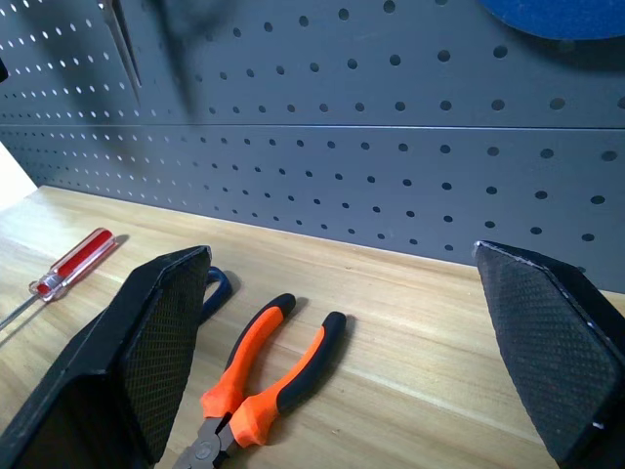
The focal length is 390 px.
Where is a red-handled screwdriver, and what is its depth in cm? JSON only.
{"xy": [96, 246], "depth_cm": 38.0}
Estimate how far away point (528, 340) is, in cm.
7.8
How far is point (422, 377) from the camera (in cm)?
21.1
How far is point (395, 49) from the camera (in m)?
0.192
